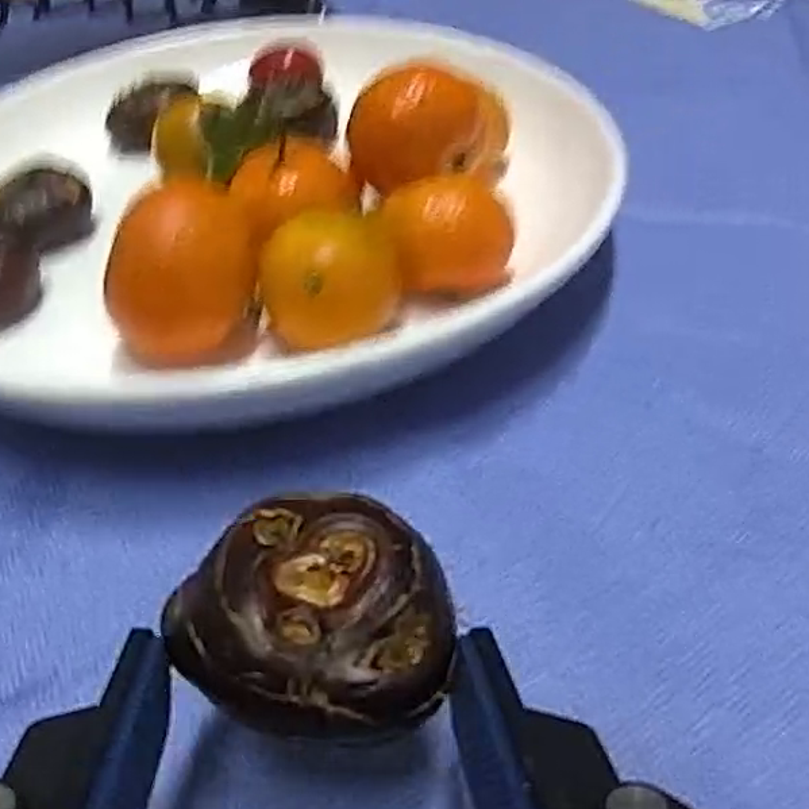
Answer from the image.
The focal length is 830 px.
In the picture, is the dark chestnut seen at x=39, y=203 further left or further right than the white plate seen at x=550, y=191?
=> left
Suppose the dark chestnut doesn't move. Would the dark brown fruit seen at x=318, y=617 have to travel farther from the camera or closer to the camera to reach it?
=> farther
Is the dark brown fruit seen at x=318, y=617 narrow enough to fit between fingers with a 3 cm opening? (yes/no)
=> No.
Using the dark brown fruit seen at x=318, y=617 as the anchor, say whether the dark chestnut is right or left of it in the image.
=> left
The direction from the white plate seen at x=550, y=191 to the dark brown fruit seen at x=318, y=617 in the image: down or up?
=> down
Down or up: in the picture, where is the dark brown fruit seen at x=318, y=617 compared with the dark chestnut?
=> down
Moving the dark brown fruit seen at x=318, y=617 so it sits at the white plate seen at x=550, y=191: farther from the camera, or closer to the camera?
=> farther
